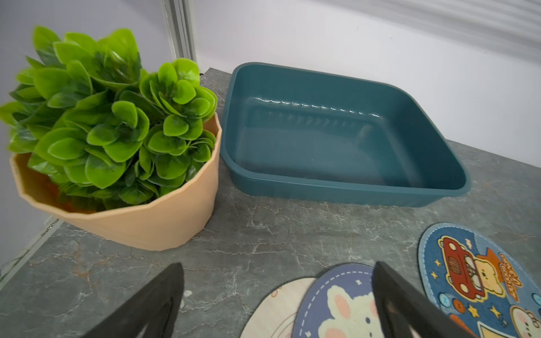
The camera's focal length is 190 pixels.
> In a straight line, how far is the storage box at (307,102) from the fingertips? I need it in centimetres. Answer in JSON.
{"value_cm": 35}
